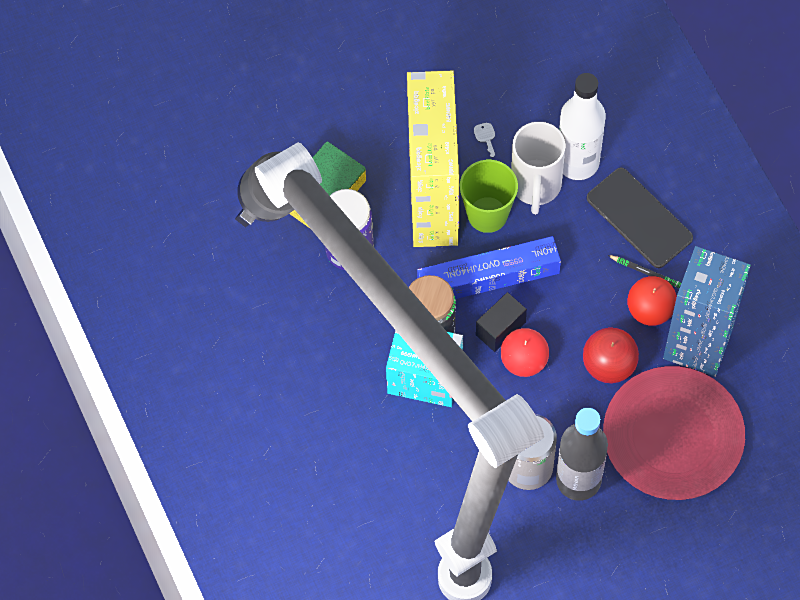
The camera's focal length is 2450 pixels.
Estimate, in the real 3D scene, the distance from the mug @ (x=538, y=163) to the bottle @ (x=582, y=457).
=> 0.51 m
In this picture, how far from the camera is the plate @ (x=674, y=433)?
=> 3.26 m
Between the surface at (x=314, y=174) and the plate @ (x=674, y=433), how far is it?
=> 0.73 m
Which is the closer of the two, the surface at (x=314, y=174) or the mug @ (x=538, y=163)?
=> the surface at (x=314, y=174)
